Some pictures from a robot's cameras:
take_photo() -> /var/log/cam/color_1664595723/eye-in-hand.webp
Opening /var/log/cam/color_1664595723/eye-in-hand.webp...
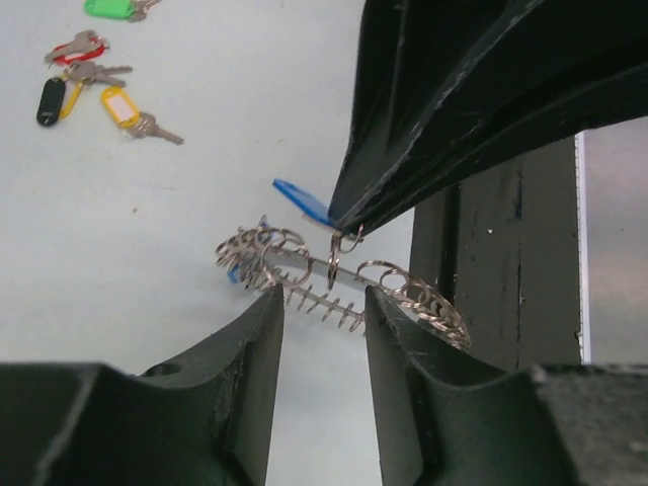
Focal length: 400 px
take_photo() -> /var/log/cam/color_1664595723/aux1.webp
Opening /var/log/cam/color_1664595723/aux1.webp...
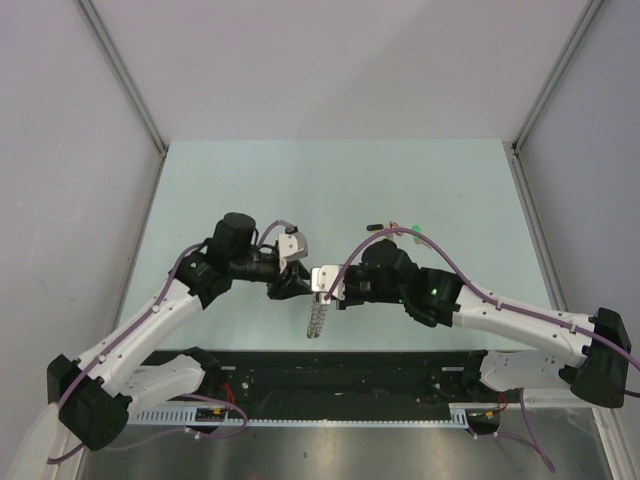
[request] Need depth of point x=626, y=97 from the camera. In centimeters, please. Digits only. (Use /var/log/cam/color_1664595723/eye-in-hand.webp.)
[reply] 8.5
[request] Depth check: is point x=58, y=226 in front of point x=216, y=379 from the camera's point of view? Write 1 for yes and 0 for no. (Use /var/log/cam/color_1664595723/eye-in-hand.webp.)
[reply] 0
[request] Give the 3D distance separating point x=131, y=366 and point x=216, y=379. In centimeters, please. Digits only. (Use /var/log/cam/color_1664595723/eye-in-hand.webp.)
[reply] 29.2
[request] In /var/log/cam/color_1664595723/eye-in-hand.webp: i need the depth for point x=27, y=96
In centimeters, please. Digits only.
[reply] 36.3
